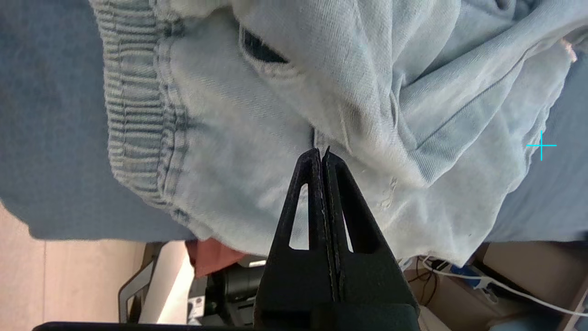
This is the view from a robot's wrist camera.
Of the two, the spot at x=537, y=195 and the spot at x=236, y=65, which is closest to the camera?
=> The spot at x=236, y=65.
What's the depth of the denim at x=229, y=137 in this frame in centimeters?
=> 19.9 centimetres.
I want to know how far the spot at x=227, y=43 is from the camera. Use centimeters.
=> 17.8 centimetres.
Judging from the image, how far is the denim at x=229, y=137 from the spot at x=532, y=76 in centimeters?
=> 33.0 centimetres.
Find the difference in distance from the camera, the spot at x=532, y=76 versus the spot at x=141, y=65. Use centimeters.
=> 13.4 centimetres.
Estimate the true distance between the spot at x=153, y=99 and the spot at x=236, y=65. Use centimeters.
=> 5.8 centimetres.
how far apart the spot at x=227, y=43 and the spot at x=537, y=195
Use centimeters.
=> 56.9 centimetres.
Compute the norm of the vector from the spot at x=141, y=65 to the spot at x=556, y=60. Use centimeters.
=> 39.8 centimetres.
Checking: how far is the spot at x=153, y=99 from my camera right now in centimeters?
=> 18.8 centimetres.
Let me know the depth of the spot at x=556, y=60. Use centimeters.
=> 31.4 centimetres.
